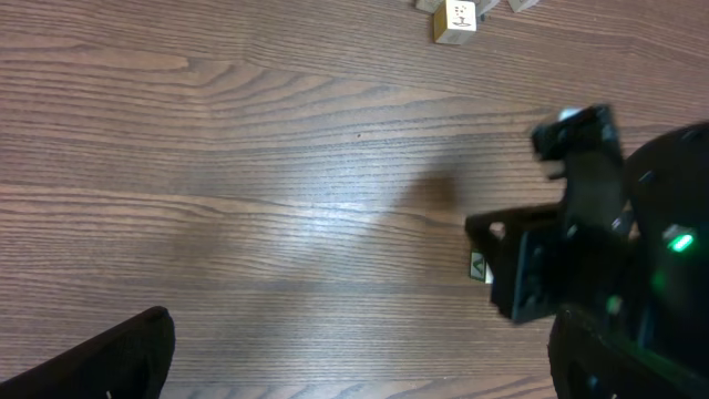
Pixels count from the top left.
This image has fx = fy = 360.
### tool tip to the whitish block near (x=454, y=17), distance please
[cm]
approx. 33.8 centimetres

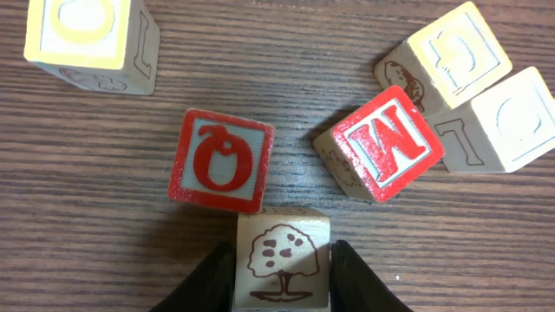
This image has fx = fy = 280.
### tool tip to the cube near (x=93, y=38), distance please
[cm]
approx. 9.2 centimetres

